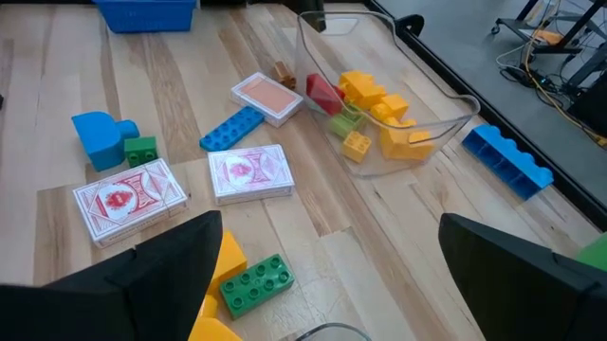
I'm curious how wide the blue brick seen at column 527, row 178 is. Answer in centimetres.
Around 4.9 cm.
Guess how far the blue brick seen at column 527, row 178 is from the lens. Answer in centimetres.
Around 44.1 cm.
